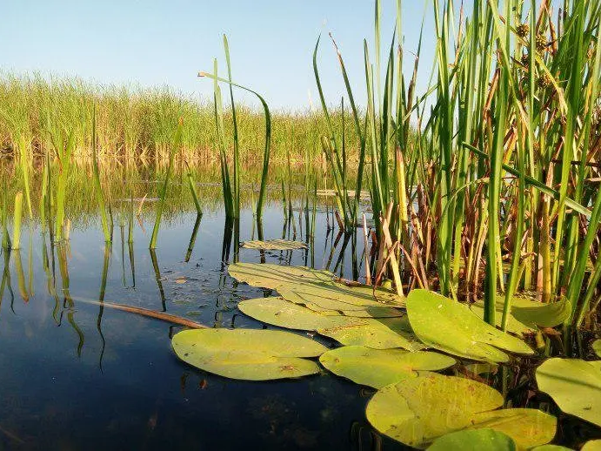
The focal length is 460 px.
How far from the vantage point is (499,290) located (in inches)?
51.4

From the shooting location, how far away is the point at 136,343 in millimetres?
952

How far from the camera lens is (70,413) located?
0.70m

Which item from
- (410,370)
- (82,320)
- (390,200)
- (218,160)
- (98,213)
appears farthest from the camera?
(218,160)

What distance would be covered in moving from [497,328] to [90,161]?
7.57 metres

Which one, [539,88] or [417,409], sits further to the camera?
[539,88]

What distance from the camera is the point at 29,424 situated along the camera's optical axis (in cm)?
67

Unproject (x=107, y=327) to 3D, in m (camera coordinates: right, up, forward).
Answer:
(-0.42, -0.22, 1.02)

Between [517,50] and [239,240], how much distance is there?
1.39 meters

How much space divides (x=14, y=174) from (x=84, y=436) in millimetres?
4830

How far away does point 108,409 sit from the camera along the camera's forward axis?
712mm

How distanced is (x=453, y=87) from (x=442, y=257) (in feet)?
1.37

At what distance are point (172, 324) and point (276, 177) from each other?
5.24 meters

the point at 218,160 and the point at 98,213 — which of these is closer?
the point at 98,213

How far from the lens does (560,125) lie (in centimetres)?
120

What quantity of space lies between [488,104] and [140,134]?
886 cm

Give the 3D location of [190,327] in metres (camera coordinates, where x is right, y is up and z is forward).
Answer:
(-0.25, -0.23, 1.04)

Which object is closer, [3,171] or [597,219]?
[597,219]

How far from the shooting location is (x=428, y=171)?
141 cm

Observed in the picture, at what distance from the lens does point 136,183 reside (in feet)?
14.4

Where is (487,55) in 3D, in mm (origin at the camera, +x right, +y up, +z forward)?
(416, 379, 1036)

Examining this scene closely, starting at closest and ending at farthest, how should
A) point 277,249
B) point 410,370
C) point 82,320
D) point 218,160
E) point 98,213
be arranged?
point 410,370 → point 82,320 → point 277,249 → point 98,213 → point 218,160

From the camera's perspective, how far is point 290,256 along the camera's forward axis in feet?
6.19
